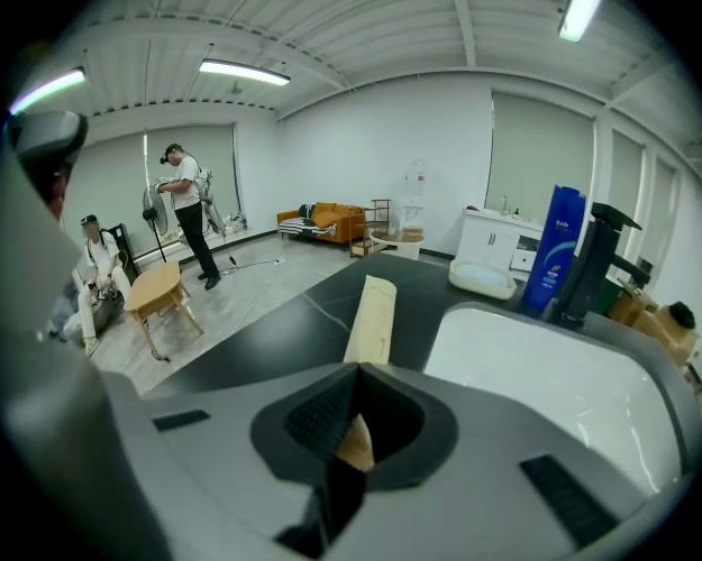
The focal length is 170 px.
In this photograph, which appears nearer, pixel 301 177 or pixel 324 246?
pixel 324 246

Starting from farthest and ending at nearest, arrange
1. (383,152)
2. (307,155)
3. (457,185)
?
(307,155)
(383,152)
(457,185)

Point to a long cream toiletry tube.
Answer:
(372, 318)

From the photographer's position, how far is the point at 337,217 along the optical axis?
263.9 centimetres

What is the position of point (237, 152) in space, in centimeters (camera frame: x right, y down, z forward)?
(-240.1, -267.8, 268.4)

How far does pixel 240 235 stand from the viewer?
11.198 ft

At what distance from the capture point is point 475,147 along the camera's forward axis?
156.9 centimetres

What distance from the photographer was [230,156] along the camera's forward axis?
8.919ft

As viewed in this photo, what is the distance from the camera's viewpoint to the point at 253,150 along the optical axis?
291.2cm

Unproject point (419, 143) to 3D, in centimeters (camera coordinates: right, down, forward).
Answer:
(97.7, -200.2, 195.1)

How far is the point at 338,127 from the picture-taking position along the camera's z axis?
2.463m

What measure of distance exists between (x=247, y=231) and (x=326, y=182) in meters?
2.096

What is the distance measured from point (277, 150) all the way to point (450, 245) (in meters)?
4.252

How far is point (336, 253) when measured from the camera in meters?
2.664

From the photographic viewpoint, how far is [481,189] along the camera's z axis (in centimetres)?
177.2

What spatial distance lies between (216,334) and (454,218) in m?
3.096

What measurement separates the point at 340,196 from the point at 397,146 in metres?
1.368

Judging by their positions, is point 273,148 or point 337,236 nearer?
point 337,236
